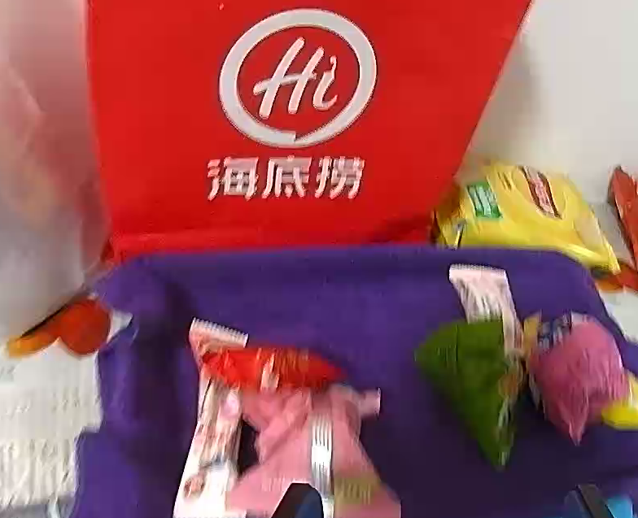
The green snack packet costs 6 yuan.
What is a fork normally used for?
Picking up and eating food.
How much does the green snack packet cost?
6 yuan.
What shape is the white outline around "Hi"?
It is a circle.
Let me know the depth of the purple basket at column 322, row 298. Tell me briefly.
Roughly 34.5cm from the viewpoint.
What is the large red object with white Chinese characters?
It looks like a red bag with a logo on it.
